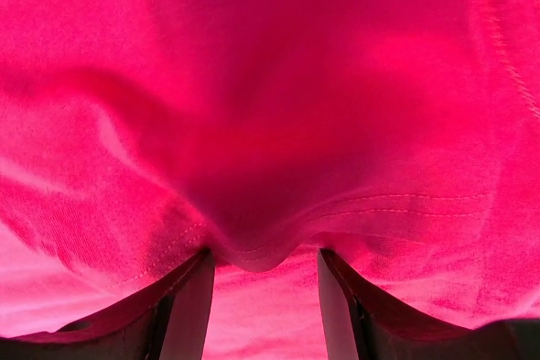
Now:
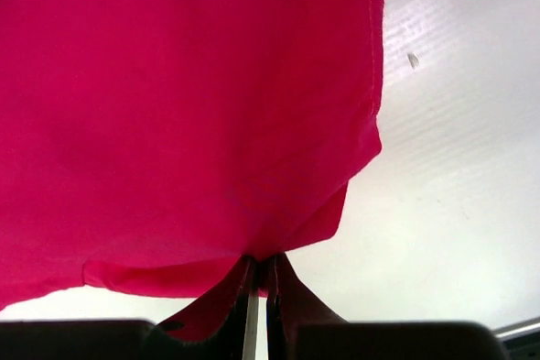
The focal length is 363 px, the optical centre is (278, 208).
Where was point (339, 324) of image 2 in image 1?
on the gripper
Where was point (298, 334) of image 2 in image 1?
on the gripper
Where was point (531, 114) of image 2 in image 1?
out of view
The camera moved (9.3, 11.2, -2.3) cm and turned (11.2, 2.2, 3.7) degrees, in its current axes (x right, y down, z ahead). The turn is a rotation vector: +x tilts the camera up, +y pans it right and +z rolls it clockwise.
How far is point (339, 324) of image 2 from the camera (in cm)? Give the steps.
Match in image 1: it moves with the camera, so can't triangulate
Estimated depth ≈ 3.3 cm
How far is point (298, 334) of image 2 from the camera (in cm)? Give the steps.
Match in image 1: it moves with the camera, so can't triangulate
Estimated depth ≈ 3.4 cm
